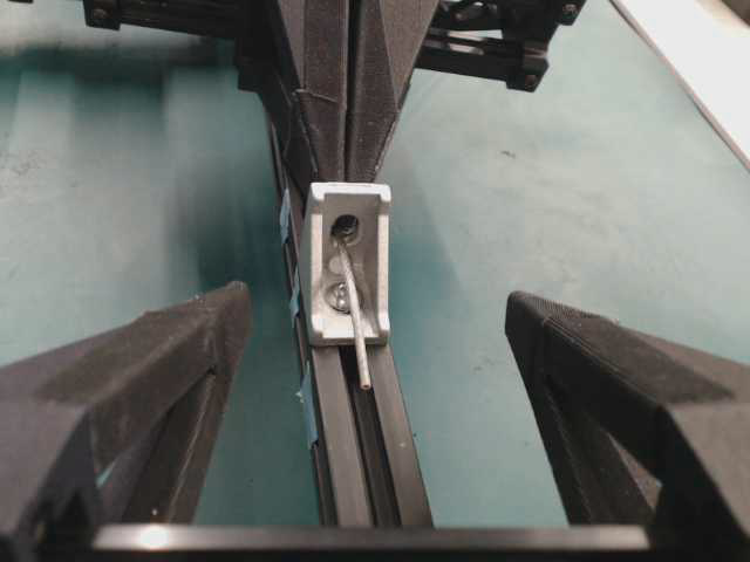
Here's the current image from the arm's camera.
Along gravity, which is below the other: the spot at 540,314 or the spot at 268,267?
the spot at 268,267
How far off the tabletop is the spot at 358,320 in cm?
4.3 cm
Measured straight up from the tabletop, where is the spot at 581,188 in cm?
0.0 cm
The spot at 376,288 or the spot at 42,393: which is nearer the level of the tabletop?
the spot at 376,288
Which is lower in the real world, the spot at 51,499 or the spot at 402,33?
the spot at 402,33
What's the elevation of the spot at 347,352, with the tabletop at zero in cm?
3.4 cm
